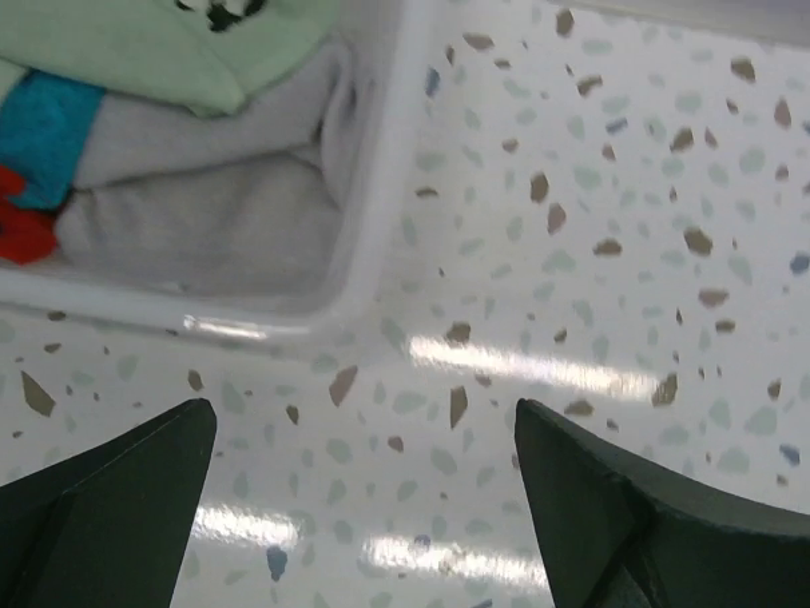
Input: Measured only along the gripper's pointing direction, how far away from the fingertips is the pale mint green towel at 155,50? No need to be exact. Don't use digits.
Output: eight inches
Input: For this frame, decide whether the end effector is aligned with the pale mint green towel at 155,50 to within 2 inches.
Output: no
